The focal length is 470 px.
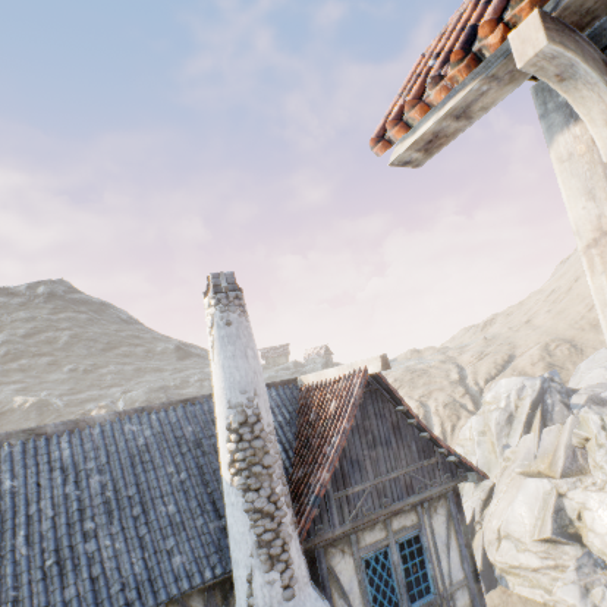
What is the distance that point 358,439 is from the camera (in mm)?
9357

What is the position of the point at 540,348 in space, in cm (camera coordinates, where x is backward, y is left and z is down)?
(-5320, -2811, 530)

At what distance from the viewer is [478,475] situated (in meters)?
10.2

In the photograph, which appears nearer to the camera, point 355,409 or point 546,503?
point 355,409

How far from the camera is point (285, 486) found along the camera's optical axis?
811 centimetres

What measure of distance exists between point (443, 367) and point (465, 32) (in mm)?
63541

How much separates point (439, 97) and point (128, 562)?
8.35 meters

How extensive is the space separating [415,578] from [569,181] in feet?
31.2

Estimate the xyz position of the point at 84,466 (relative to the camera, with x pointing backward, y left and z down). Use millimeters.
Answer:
(-9045, 3998, 3025)

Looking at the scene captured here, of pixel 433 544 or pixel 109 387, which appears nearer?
pixel 433 544

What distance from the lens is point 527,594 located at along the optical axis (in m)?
26.0

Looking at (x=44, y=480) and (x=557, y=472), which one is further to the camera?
(x=557, y=472)

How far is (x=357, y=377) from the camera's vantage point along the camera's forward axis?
31.6 feet

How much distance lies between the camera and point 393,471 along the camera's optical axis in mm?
9551

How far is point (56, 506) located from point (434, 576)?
24.1ft

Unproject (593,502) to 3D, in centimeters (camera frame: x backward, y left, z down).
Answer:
(-2680, -1747, 1195)

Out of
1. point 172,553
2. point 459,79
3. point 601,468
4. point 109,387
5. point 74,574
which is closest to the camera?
point 459,79

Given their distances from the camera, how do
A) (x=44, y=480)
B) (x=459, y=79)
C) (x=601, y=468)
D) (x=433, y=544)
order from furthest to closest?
(x=601, y=468), (x=433, y=544), (x=44, y=480), (x=459, y=79)

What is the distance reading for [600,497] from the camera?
26.7 m

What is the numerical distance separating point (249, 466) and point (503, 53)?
720 cm

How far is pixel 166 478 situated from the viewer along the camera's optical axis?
9181 mm

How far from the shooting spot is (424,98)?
92.2 inches

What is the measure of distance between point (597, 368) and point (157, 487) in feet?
134
